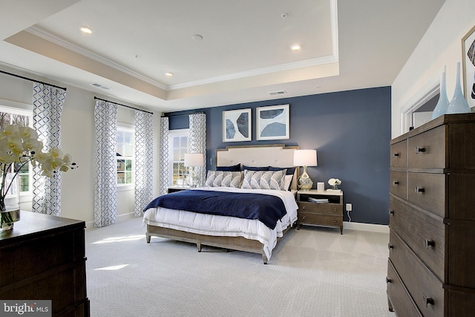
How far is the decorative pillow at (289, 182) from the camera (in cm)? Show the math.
Endpoints: (289, 174), (286, 190)
True size: about 30.6 cm
Size in pixels = sqrt((289 - 286)^2 + (190 - 174)^2) = 16 px
Focal length: about 230 px
Depth = focal length * true size / size in pixels = 230 * 30.6 / 16 = 439.9 cm
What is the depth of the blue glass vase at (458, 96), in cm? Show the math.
Endpoints: (459, 62), (447, 113)
True size: about 27.7 cm
Size in pixels = sqrt((459 - 447)^2 + (113 - 62)^2) = 52 px
Depth = focal length * true size / size in pixels = 230 * 27.7 / 52 = 122.5 cm
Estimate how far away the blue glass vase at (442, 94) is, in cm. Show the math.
Endpoints: (445, 67), (432, 119)
True size: about 30.5 cm
Size in pixels = sqrt((445 - 432)^2 + (119 - 67)^2) = 54 px
Depth = focal length * true size / size in pixels = 230 * 30.5 / 54 = 129.9 cm
